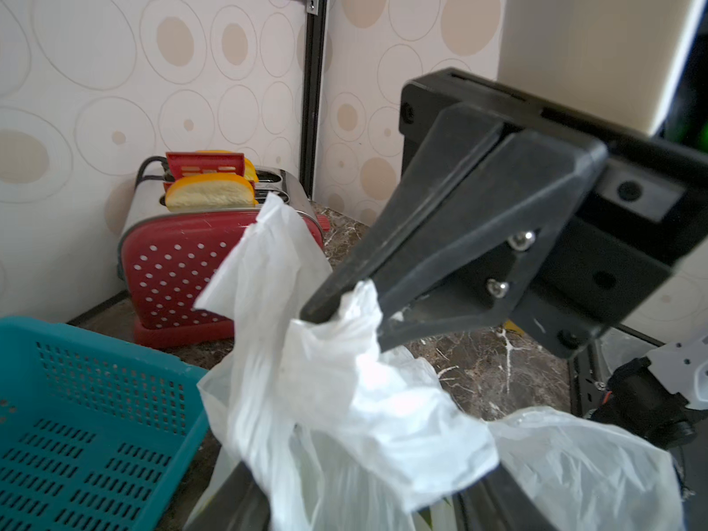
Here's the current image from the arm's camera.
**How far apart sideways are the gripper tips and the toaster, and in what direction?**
227 mm left

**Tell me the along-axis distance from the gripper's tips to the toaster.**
255 mm

